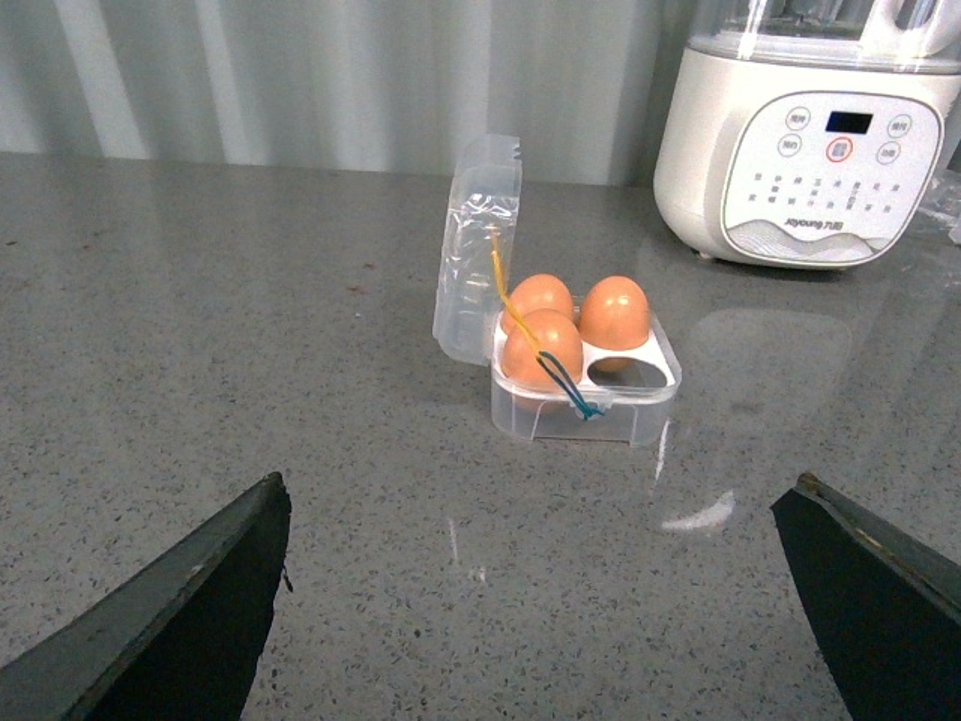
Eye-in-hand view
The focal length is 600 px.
Input: Tell me how wide the top egg at pixel (616, 311) is. (Unit: m)
Output: 0.039 metres.
Input: what is distance of the top egg at pixel (616, 311) to the camera
(Unit: m)
Output: 0.336 metres.
